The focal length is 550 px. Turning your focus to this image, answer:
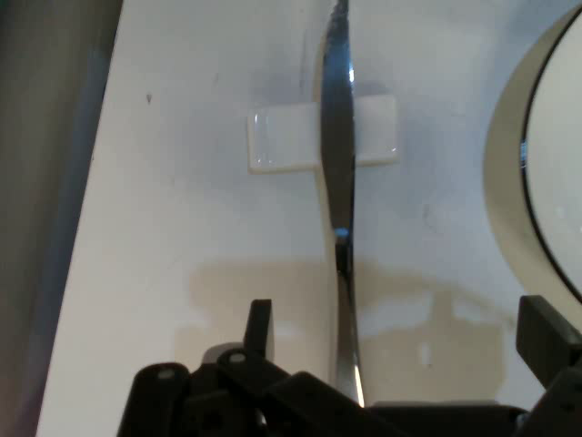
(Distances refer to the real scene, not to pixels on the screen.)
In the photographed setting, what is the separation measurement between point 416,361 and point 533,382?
0.175 feet

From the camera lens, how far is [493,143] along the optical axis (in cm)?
26.3

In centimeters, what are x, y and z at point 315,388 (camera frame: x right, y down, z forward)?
(0.5, 3.4, 10.9)

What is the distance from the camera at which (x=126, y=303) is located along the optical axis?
0.979 ft

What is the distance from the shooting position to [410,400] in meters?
0.268

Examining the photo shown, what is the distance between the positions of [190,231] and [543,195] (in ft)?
0.566

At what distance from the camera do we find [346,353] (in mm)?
268

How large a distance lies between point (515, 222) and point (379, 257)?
0.212 ft

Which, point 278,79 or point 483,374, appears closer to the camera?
point 483,374

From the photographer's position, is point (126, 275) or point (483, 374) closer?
point (483, 374)

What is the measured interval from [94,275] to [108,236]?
2.3cm

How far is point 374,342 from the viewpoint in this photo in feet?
0.891

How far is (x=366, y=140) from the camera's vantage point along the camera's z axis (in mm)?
264

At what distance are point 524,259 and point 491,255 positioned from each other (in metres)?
0.014

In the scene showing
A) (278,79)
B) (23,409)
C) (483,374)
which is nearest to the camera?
(483,374)

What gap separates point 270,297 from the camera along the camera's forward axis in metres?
0.282

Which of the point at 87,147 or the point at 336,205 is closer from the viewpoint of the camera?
the point at 336,205

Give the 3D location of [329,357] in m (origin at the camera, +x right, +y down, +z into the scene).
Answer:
(0.019, 0.070, 0.275)

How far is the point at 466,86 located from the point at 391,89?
3.5 cm

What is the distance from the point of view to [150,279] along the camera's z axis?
296mm

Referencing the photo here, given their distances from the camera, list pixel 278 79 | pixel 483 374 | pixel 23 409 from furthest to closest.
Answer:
1. pixel 23 409
2. pixel 278 79
3. pixel 483 374

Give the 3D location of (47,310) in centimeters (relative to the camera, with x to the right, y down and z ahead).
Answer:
(-13.7, 5.2, 31.2)

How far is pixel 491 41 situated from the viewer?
0.266m
